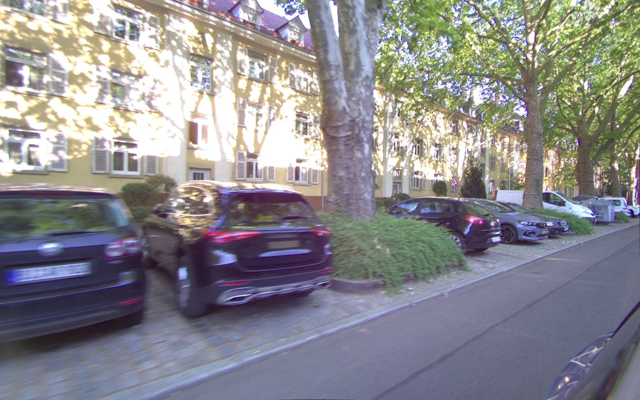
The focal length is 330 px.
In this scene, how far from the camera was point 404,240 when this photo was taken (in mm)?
6106

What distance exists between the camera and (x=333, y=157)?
704 cm

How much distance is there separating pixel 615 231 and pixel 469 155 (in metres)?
18.4

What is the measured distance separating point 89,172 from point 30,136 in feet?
7.73

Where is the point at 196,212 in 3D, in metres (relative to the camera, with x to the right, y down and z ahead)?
(-1.58, 0.20, 4.35)

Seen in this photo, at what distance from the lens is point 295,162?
21.5 m

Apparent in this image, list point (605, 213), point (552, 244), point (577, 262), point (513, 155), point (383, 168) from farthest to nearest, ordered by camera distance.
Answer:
point (513, 155)
point (383, 168)
point (605, 213)
point (552, 244)
point (577, 262)

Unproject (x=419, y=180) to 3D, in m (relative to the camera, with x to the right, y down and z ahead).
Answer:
(9.74, -1.43, 31.01)

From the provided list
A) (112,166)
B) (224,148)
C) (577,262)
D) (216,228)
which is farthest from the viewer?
(224,148)

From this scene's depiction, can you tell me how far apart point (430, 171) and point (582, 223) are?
59.3 feet

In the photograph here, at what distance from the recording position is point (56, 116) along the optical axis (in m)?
13.4

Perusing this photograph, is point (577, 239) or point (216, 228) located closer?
point (216, 228)

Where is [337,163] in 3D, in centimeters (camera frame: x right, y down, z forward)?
(47, -67, 700)

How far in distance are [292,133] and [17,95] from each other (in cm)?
1303

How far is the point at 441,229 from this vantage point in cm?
729

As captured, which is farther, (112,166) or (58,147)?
(112,166)

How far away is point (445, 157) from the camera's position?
110ft

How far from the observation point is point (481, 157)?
32.5m

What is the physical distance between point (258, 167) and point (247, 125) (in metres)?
2.50

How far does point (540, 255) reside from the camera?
8869 mm

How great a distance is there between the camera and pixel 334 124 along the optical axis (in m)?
6.71

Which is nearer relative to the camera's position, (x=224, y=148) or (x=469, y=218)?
(x=469, y=218)

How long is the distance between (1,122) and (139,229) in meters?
13.3
